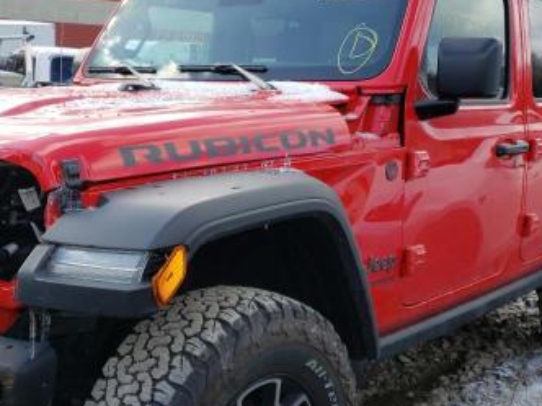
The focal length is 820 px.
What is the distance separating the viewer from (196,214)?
2022 millimetres

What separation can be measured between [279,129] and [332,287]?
544 millimetres

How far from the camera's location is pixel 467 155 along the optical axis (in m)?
3.38

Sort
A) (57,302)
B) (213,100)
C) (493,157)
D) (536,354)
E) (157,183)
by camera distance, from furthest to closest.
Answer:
(536,354) > (493,157) > (213,100) > (157,183) > (57,302)

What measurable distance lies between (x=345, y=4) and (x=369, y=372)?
186 centimetres

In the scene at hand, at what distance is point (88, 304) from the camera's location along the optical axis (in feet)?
6.01

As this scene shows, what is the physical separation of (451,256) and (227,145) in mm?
1332

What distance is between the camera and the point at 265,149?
2.54 meters

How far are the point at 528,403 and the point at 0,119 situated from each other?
112 inches

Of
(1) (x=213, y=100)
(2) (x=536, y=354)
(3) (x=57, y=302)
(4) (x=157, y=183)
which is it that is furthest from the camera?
(2) (x=536, y=354)

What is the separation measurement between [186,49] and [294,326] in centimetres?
168

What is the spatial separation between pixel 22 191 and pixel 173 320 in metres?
0.54

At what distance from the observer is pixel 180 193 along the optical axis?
2.13 metres

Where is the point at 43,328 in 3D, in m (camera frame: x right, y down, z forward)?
(-0.59, 0.33, 2.07)

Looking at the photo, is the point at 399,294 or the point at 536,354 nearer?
the point at 399,294

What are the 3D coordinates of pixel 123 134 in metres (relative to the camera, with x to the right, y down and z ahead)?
(-0.40, -0.19, 2.21)

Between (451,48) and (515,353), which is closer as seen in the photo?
(451,48)

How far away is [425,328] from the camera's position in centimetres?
326

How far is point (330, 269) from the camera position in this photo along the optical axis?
266 centimetres

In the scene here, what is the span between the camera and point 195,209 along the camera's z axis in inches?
79.8

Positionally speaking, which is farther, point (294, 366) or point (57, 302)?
point (294, 366)

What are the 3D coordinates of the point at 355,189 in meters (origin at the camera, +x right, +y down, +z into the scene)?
(0.28, -0.04, 2.82)

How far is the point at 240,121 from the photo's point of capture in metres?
2.54
